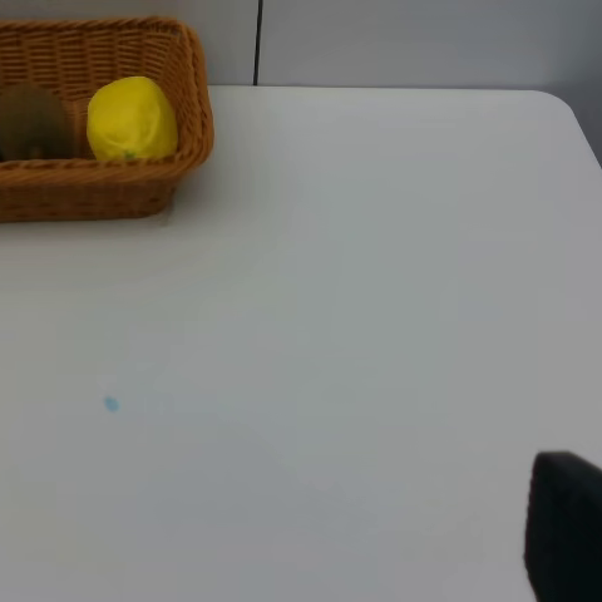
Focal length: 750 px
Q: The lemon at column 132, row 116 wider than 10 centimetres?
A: no
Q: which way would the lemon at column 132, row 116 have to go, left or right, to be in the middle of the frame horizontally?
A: right
